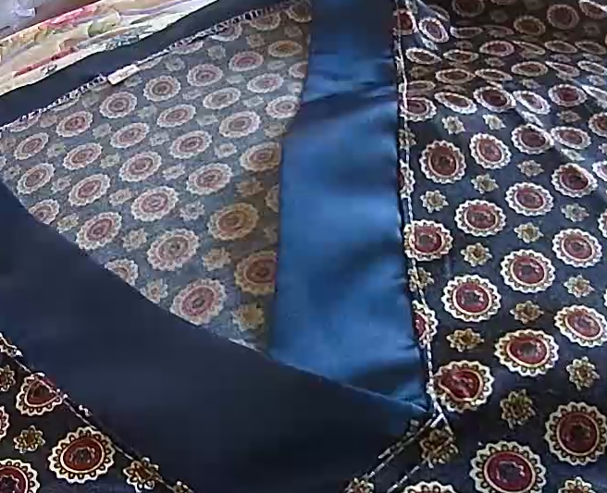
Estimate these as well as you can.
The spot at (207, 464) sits 4.7 inches from the camera.
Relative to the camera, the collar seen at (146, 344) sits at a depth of 5.6 inches.
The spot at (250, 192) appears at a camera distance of 7.5 inches.
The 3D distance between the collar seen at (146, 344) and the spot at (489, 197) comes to 4.6 inches.
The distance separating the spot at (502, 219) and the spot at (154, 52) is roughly 7.5 inches.
